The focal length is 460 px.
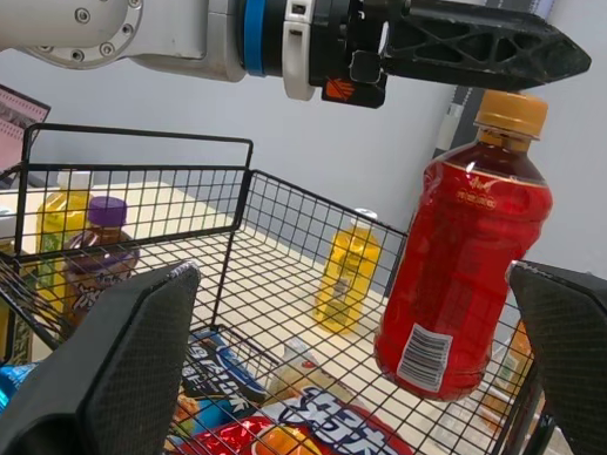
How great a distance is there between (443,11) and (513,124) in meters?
0.06

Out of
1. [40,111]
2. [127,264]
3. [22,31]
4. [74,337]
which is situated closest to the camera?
[74,337]

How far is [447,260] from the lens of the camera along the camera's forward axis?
202mm

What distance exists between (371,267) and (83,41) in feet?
1.38

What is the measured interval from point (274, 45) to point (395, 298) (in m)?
0.13

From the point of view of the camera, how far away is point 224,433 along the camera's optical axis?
0.26 meters

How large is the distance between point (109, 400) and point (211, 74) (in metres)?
0.18

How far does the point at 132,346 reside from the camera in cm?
6.9

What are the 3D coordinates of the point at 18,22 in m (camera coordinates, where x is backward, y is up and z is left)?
(-0.180, 0.079, 0.110)

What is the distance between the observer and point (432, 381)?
0.22m

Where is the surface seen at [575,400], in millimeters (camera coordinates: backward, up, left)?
(-77, -30, -48)

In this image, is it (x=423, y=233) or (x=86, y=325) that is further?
(x=423, y=233)

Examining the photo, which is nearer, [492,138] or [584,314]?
[584,314]

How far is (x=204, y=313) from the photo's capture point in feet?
1.79

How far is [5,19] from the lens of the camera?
178mm

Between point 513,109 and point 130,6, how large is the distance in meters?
0.17

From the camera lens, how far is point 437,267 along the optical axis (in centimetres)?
20.6

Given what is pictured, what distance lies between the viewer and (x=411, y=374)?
22.2cm

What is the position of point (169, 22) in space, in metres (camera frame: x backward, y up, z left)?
(-0.200, 0.088, 0.058)

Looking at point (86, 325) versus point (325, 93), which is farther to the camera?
point (325, 93)

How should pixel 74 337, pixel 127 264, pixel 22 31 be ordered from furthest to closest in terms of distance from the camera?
1. pixel 127 264
2. pixel 22 31
3. pixel 74 337

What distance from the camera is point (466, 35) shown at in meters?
0.17

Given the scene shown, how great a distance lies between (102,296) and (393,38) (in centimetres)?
15.5
